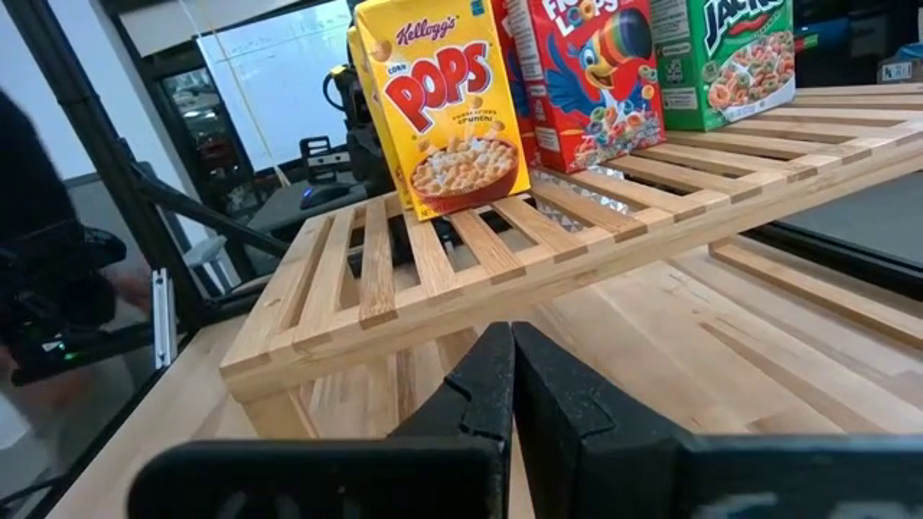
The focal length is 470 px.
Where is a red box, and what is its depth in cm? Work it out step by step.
Pixel: (584, 38)
Opposite edges: (528, 88), (655, 71)
Size in pixels = √((655 - 528)² + (88 - 71)²) = 128 px
Real size ≈ 7.9 cm
Distance from the camera = focal length × real size / size in pixels = 470 × 7.9 / 128 = 29.0 cm
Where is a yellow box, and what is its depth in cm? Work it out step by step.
Pixel: (430, 43)
Opposite edges: (384, 113), (507, 80)
Size in pixels = √((507 - 384)² + (113 - 80)²) = 127 px
Real size ≈ 7.2 cm
Distance from the camera = focal length × real size / size in pixels = 470 × 7.2 / 127 = 26.6 cm
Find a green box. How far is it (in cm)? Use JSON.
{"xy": [723, 38], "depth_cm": 29.0}
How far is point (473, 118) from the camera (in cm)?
26.9
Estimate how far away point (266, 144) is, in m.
2.815
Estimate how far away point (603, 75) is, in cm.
28.7
